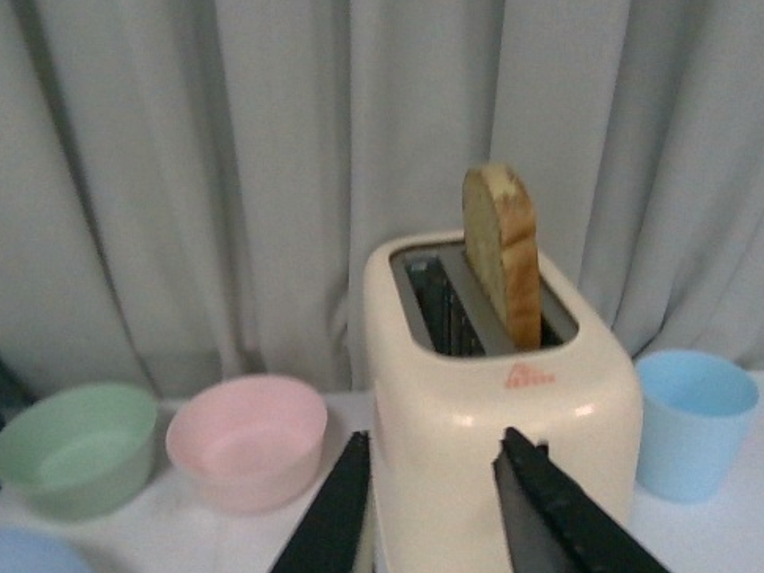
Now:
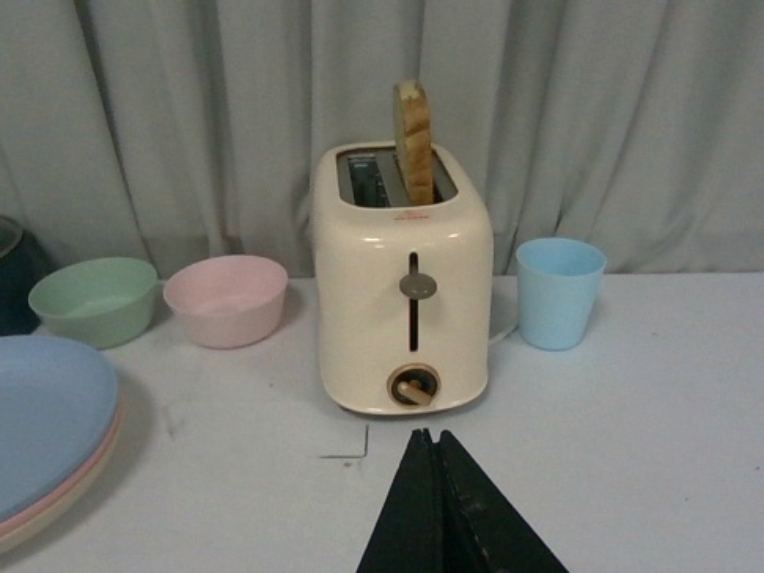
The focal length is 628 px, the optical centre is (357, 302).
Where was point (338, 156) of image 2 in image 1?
[392, 258]
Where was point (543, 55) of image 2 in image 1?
[653, 115]
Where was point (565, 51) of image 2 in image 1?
[688, 110]
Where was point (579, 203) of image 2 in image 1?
[693, 295]
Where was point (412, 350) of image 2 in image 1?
hidden
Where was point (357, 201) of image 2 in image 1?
[434, 341]
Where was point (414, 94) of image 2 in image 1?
[510, 190]
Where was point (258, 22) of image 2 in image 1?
[281, 89]
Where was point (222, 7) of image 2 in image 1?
[233, 71]
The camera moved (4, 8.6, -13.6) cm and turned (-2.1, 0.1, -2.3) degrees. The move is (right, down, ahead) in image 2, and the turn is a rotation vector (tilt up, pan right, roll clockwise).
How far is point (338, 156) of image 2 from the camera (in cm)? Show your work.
Same point in image 1: (392, 258)
Lens distortion: small
Corrected for the turn = (392, 258) rotated by (2.1, -0.1, 2.3) degrees = (393, 236)
Disparity in y = 236 - 156 = 80 px
Pixels from centre = 236 - 302 = -66 px
Depth = (focal length * move down - pixels from centre * move ahead) / disparity = (628 * 8.6 - (-66) * (-13.6)) / 80 = (5400.8 - 897.6) / 80 = 4503.2 / 80 = 56.3 cm
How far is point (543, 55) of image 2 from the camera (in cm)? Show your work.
Same point in image 1: (653, 115)
Lens distortion: small
Corrected for the turn = (653, 115) rotated by (2.1, -0.1, 2.3) degrees = (663, 102)
Disparity in x = 663 - 543 = 120 px
Pixels from centre = 663 - 357 = 306 px
Depth = (focal length * move right - pixels from centre * move ahead) / disparity = (628 * 4 - 306 * (-13.6)) / 120 = (2512 - (-4161.6)) / 120 = 6673.6 / 120 = 55.6 cm
